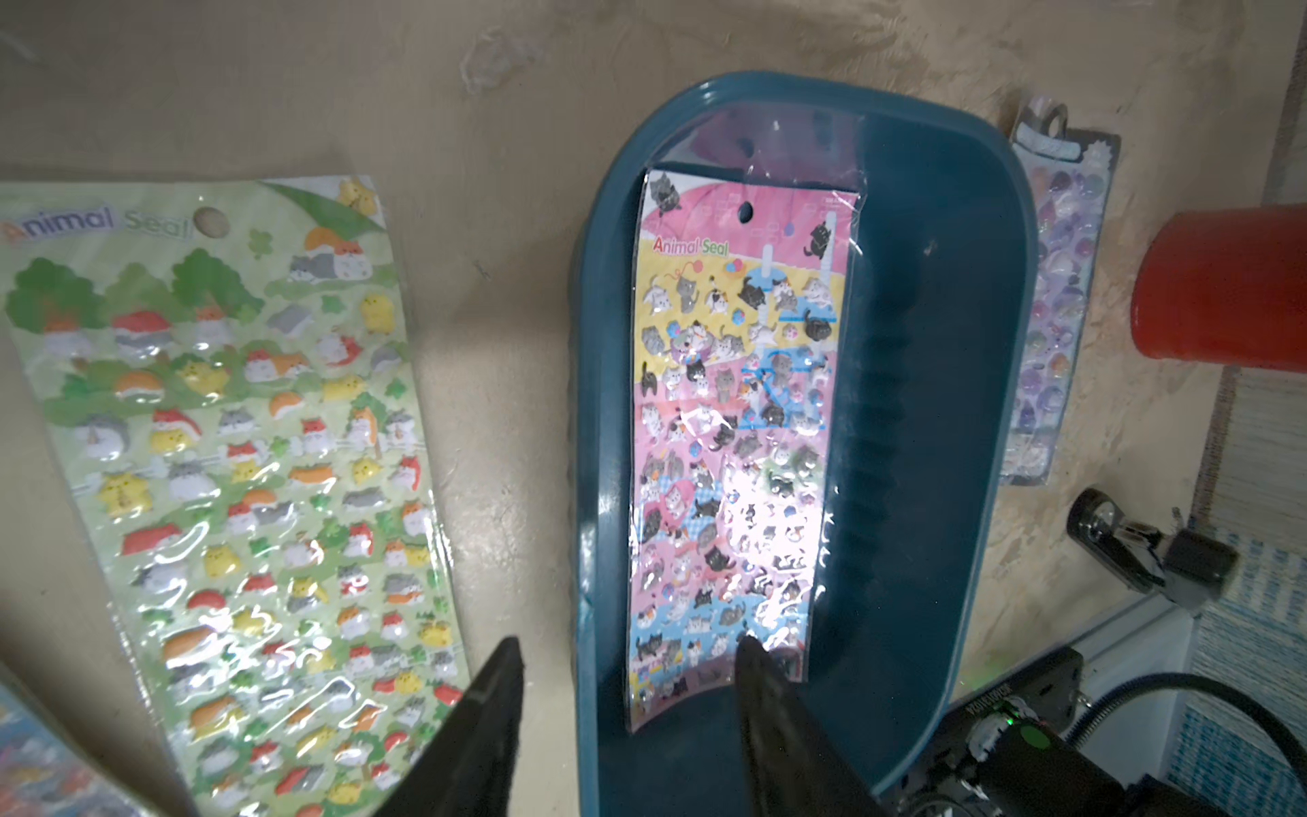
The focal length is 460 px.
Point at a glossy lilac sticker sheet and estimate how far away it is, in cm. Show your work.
Location: (742, 253)
Opposite edges: (700, 691), (750, 185)
Apparent span = √((750 - 700)² + (691 - 185)²) = 508 px
Actual span ≈ 22.1 cm
Depth = focal length · actual span / apparent span = 460 · 22.1 / 508 = 20.0 cm
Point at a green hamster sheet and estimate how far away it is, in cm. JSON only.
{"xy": [206, 310], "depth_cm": 13.6}
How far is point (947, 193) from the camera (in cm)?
16.6
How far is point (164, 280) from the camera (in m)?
0.131
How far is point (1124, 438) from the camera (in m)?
0.332
